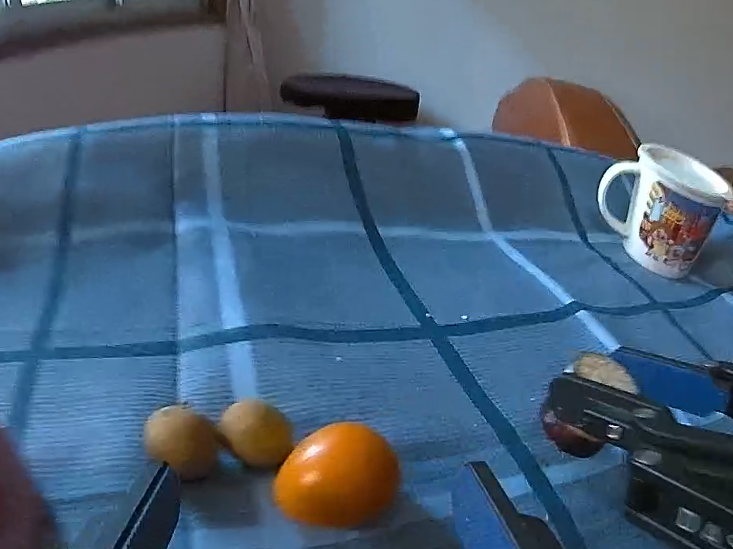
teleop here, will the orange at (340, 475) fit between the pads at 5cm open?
Yes.
